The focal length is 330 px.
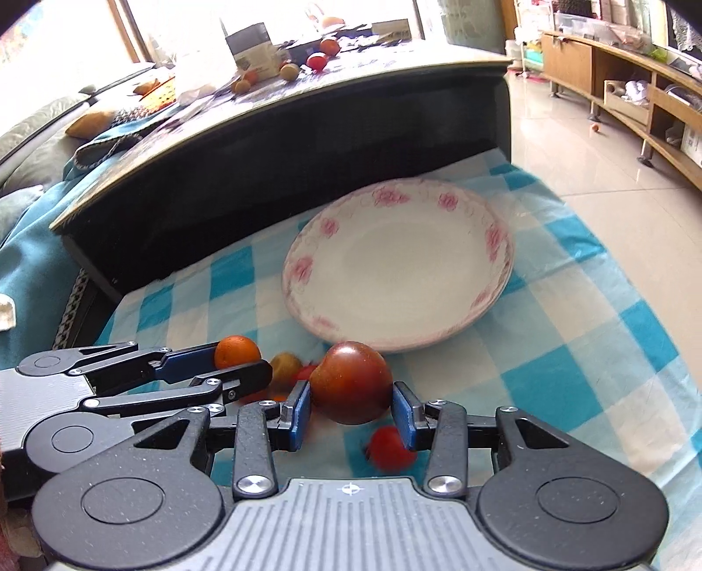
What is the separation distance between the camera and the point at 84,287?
0.40m

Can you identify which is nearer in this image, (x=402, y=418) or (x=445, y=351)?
(x=402, y=418)

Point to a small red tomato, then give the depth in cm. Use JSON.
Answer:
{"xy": [388, 447], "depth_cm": 16.9}

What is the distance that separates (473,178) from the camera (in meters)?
0.31

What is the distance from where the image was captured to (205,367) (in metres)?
0.19

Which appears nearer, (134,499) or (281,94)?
(134,499)

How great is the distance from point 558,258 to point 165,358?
11.74 inches

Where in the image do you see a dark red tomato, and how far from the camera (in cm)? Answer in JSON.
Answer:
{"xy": [351, 382], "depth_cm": 12.7}

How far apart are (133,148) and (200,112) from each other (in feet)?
0.64

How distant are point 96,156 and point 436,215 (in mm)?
784

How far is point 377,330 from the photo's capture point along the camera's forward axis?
0.763 feet

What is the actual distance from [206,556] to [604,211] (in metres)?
0.94

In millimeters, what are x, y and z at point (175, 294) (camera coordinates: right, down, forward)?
(-207, -18, 342)

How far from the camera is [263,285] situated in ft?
1.02

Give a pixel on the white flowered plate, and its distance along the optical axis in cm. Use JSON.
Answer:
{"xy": [496, 233], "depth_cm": 23.1}

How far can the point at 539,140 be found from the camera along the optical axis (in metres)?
0.93

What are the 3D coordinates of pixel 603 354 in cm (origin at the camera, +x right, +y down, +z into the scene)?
(17.3, 3.0, 17.4)

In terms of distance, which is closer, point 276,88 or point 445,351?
point 445,351

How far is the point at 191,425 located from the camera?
0.249ft

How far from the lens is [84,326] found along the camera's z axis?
404mm
